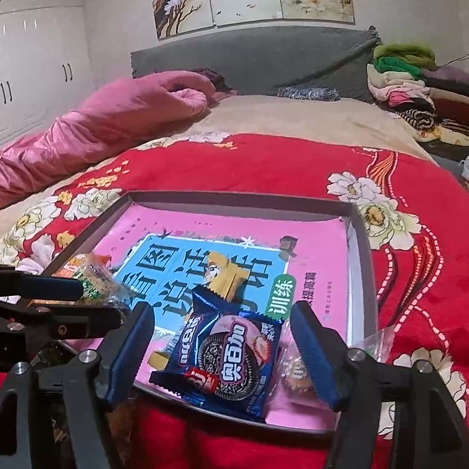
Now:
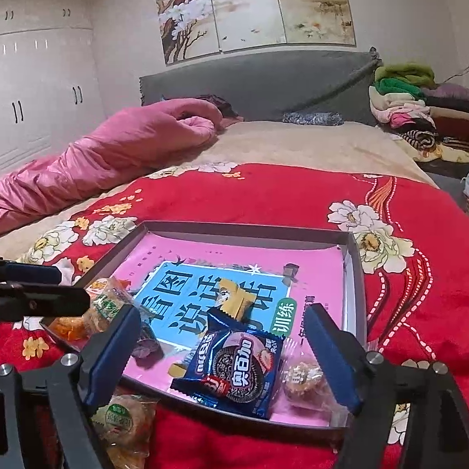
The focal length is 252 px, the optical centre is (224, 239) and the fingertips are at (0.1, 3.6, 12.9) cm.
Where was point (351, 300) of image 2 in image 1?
[357, 278]
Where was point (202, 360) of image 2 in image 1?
[186, 349]
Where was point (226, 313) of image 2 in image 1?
[215, 292]
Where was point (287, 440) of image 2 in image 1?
[286, 443]
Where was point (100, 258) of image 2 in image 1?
[80, 232]
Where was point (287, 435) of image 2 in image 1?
[286, 438]
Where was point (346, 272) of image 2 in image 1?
[349, 247]
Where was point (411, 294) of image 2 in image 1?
[422, 274]
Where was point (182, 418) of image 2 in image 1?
[166, 415]
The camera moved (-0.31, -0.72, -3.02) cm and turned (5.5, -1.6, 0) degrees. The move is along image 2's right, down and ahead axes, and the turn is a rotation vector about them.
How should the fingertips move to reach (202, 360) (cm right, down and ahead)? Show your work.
Same point in image 1: (186, 349)
Lens distortion: too large to triangulate
Estimated depth ≈ 15.8 cm
Right of the camera ≈ -1.5 cm
Down from the camera ≈ 8.2 cm
Offset = (right, down, depth) - fingertips = (-1.5, 8.2, 15.8) - (0.1, 3.6, 12.9) = (-1.6, 4.6, 2.9) cm
Would closing now pinch that exact spot? no
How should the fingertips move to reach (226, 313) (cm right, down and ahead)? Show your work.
Same point in image 1: (215, 292)
Lens distortion: small
With the camera's turn undone = (215, 292) rotated by (-5.5, 1.6, 0) degrees = (222, 318)
Shift in y = 318 - 313 = 5 px, too small to triangulate
Estimated depth ≈ 18.8 cm
Right of the camera ≈ 0.2 cm
Down from the camera ≈ 5.7 cm
Offset = (right, down, depth) - fingertips = (0.2, 5.7, 18.8) - (0.1, 3.6, 12.9) = (0.1, 2.1, 5.9) cm
Would closing now pinch that exact spot? no
